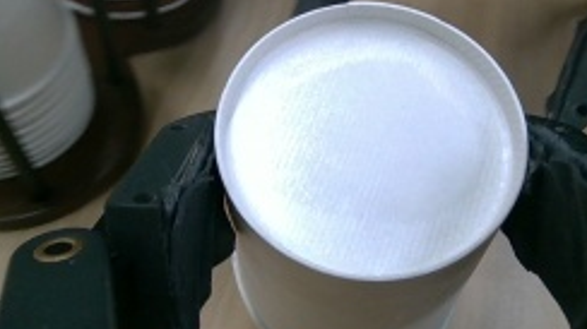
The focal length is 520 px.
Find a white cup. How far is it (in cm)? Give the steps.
Position in the image: (371, 133)
Opposite edges: (221, 110), (483, 253)
Size in the image = sqrt((483 - 221)^2 + (253 - 110)^2) = 298 px
Physical size ≈ 5.0 cm
Depth = focal length * physical size / size in the image = 520 * 5.0 / 298 = 8.7 cm
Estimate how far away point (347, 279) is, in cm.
8.1
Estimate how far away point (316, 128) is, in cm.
9.2
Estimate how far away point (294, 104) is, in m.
0.094
